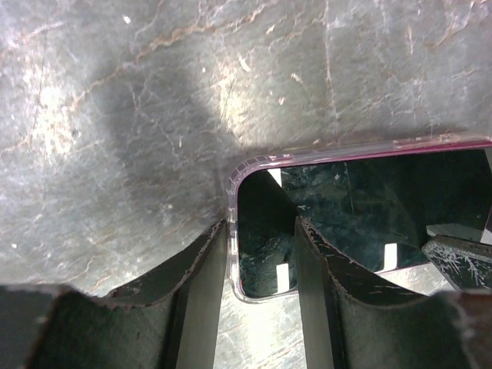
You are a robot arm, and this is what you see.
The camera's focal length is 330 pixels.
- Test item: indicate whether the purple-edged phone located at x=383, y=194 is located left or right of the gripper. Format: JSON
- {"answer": "right"}
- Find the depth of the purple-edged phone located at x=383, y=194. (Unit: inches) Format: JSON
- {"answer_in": 6.5}
